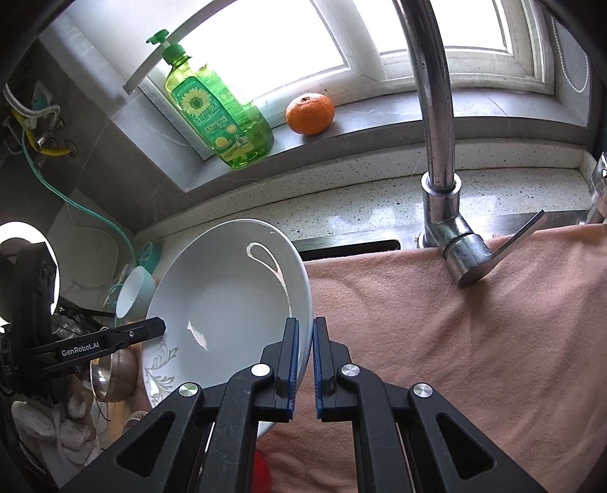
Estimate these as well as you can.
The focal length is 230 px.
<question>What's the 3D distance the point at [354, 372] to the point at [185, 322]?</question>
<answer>6.7 inches</answer>
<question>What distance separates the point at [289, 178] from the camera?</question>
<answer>14.1 inches</answer>
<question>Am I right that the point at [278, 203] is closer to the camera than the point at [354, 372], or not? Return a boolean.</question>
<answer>False</answer>
